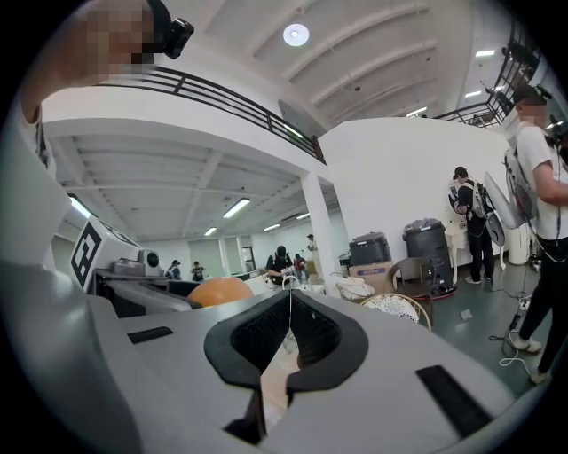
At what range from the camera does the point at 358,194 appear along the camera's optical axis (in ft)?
7.906

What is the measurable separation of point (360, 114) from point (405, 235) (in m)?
6.152

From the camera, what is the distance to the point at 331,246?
194.6 cm

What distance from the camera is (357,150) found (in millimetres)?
2353

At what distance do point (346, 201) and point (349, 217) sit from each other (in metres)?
0.332

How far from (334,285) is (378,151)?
2.517m

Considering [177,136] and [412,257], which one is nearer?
[177,136]

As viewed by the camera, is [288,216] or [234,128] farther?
[288,216]

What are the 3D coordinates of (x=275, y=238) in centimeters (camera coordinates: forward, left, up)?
(512.7, 48.9, -46.0)

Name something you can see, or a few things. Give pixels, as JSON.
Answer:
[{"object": "food", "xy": [219, 292]}]

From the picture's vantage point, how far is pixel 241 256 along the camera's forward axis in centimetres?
490.2

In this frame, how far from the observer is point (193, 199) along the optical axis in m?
2.253

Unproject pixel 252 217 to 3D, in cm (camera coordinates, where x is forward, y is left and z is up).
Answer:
(455.9, 124.1, 29.5)

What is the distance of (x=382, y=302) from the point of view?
0.672 meters

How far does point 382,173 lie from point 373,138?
2.485ft

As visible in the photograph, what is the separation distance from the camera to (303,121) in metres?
4.360

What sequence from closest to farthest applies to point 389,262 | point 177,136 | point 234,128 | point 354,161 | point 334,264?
1. point 177,136
2. point 234,128
3. point 389,262
4. point 334,264
5. point 354,161

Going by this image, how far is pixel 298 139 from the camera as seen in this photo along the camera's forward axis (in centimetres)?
269.9
